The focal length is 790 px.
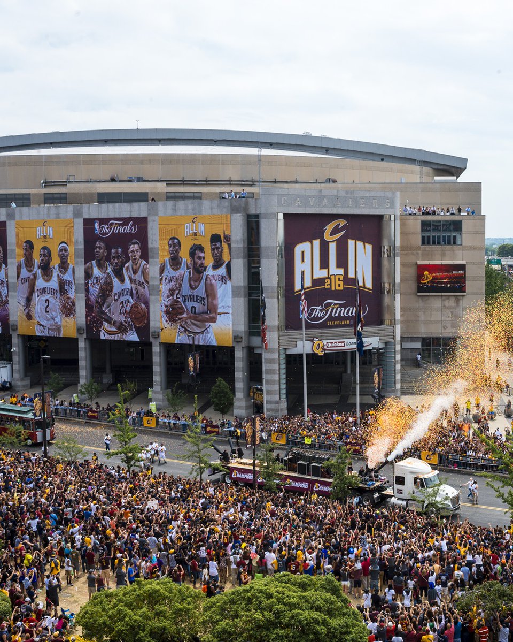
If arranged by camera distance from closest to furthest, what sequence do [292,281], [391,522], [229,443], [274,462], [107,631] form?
[107,631], [391,522], [274,462], [229,443], [292,281]

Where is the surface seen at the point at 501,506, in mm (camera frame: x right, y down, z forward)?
(13578, 10261, 43688)

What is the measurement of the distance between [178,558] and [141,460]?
1998 cm

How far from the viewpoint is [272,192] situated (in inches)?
2584

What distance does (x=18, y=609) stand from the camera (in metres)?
25.2

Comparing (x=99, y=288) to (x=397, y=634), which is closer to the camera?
(x=397, y=634)

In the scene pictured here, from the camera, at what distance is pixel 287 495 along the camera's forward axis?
4262cm

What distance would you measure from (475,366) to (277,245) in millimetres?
26915

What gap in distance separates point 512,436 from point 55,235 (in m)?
53.3

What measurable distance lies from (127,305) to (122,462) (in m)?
23.4

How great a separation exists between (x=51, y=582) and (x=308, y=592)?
11675 millimetres

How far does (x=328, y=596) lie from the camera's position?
21.5 meters

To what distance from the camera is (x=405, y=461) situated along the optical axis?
42625 millimetres

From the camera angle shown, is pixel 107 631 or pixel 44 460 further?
pixel 44 460

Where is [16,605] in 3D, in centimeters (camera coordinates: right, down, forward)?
(-788, 934, 2588)

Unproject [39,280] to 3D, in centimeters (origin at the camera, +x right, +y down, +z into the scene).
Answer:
(-2146, -404, 7788)

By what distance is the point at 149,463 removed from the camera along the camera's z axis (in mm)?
53031

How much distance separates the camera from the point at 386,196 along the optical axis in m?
70.3

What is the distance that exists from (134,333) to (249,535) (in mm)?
42350

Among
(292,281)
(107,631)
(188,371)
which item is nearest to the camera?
(107,631)

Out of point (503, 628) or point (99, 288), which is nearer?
point (503, 628)

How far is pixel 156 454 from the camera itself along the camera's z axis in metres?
54.6

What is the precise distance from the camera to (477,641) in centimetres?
2466
